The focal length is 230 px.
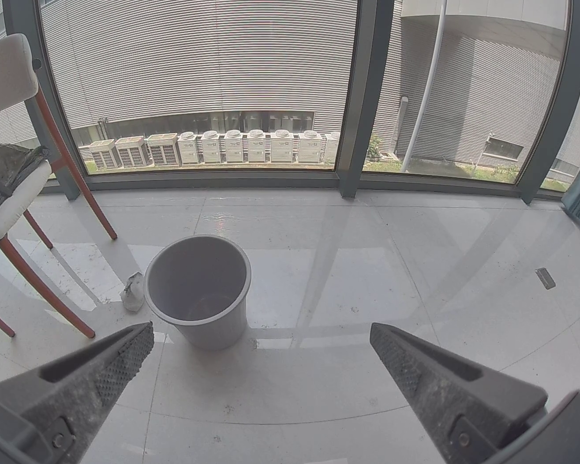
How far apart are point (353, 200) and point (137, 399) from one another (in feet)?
3.522

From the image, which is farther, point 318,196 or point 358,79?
point 318,196

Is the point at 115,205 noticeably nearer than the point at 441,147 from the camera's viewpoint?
Yes

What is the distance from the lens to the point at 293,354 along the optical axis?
0.567m

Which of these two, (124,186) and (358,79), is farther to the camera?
(124,186)

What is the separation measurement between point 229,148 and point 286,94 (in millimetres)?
360

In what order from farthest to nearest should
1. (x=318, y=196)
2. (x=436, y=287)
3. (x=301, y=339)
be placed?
1. (x=318, y=196)
2. (x=436, y=287)
3. (x=301, y=339)

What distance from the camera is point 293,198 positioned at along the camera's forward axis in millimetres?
1035

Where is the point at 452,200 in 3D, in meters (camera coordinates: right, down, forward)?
(0.906, -0.158, 1.132)

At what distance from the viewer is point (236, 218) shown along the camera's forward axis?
0.910m

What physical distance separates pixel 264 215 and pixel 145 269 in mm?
504

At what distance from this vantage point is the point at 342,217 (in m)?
0.967

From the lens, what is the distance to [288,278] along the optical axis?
735 mm

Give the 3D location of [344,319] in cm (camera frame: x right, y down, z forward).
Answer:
(16.1, 25.5, 64.9)

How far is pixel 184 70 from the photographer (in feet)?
2.375

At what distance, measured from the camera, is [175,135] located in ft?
3.005

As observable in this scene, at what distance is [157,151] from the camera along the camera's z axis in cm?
95.6

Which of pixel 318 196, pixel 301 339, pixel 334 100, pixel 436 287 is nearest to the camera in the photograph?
pixel 301 339

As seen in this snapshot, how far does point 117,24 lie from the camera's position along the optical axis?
0.523 metres

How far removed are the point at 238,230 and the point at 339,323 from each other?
490mm

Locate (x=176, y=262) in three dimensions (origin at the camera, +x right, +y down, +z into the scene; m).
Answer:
(-0.278, 0.077, 0.523)

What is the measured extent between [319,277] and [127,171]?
108.5cm

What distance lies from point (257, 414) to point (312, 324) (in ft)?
0.906
